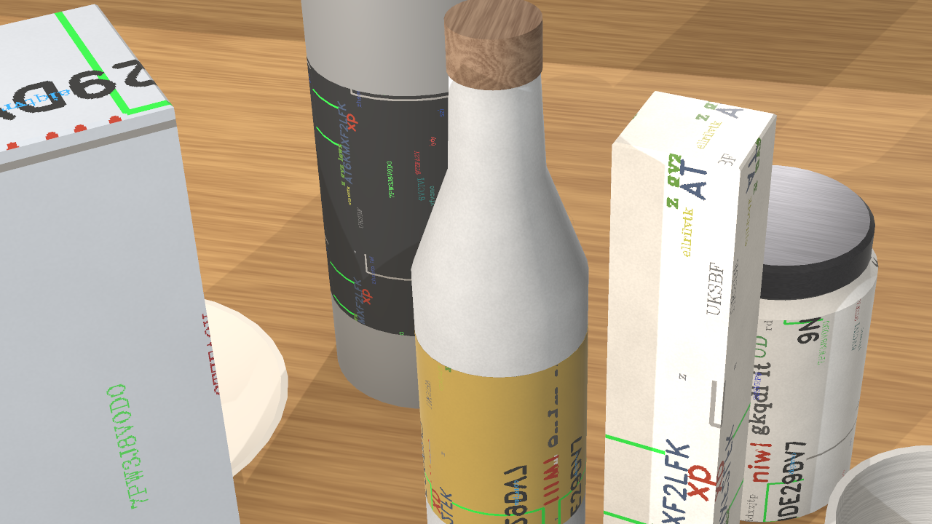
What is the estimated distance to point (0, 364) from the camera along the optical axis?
318 millimetres

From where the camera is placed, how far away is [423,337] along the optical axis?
522 mm

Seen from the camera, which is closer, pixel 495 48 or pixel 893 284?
pixel 495 48

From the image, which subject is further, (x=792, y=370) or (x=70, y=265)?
(x=792, y=370)

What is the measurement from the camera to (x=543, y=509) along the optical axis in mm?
550

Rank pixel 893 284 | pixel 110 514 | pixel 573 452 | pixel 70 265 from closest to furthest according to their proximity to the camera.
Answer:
1. pixel 70 265
2. pixel 110 514
3. pixel 573 452
4. pixel 893 284

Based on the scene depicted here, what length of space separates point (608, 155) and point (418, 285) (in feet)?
1.169

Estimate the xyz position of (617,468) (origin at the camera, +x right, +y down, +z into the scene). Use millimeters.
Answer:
(53, 73, 545)

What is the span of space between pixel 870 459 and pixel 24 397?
0.303 m

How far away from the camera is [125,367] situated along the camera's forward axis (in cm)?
33.3

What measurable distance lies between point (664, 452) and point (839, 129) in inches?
15.30

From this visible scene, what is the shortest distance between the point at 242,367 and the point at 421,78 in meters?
0.171

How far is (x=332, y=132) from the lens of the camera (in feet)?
2.024

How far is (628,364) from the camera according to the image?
518 mm

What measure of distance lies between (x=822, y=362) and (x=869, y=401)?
0.120 meters

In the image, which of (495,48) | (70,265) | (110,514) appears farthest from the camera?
(495,48)

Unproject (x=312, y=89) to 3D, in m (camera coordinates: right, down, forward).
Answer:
(-0.062, -0.069, 0.623)

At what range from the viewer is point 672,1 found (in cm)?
101.0

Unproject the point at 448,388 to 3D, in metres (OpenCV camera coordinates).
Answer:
(-0.006, 0.043, 0.523)

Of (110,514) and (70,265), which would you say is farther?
(110,514)

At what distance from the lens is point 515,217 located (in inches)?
19.33

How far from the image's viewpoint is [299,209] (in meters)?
0.816
